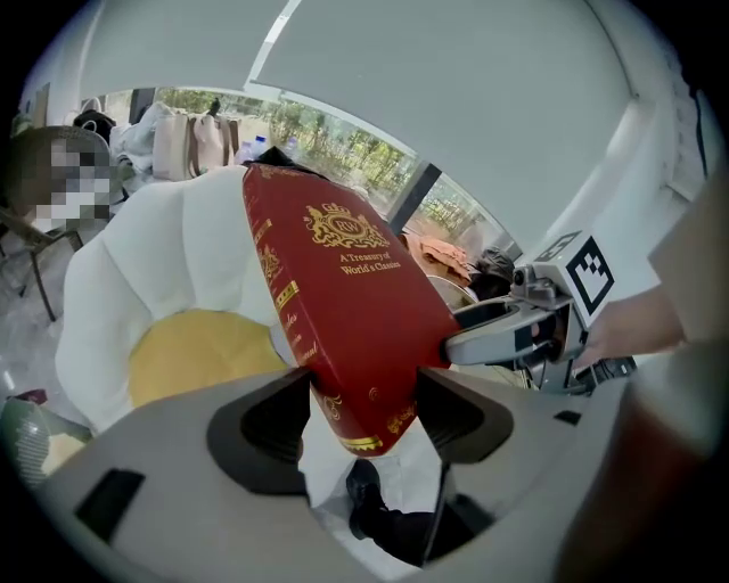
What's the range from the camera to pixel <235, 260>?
35 centimeters
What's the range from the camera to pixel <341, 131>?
78 centimeters
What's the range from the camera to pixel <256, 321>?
44 centimeters
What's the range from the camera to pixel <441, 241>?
89 centimeters
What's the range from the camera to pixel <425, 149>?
55 centimeters
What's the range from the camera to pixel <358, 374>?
8 centimeters
